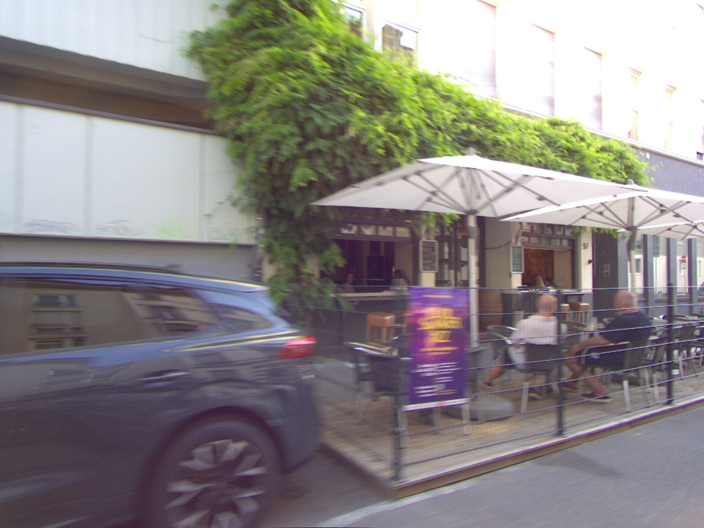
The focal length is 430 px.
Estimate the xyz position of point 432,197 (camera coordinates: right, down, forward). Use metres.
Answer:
(0.99, -0.79, 5.46)

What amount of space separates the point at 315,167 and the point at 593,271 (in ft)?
35.0

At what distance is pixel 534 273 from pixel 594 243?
3.10 meters

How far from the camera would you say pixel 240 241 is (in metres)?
6.82

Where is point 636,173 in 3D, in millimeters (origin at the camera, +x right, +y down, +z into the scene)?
(6942, -2139, 11061)

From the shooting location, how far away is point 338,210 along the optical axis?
7602 mm

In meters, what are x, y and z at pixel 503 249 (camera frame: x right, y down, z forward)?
(3.57, -0.33, 10.50)

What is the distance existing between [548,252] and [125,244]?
1106 cm

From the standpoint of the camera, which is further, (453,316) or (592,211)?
(592,211)

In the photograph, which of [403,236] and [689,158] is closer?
[403,236]

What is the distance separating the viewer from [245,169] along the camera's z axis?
6250 mm

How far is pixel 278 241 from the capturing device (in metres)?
7.02

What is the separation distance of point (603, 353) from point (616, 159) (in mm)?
7822

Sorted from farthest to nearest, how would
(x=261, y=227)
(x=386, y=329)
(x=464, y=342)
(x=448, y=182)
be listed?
(x=464, y=342)
(x=386, y=329)
(x=261, y=227)
(x=448, y=182)

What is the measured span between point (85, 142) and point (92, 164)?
0.91 ft

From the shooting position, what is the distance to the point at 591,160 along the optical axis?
9.23 meters

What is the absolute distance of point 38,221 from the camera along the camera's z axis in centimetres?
521

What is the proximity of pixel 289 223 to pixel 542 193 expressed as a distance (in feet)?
12.1

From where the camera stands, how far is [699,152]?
16.3 meters

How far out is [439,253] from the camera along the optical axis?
10.2 m

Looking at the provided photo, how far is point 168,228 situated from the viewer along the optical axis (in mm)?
6103

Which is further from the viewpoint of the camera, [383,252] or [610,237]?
[383,252]

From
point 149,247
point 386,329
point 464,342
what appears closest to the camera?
point 149,247
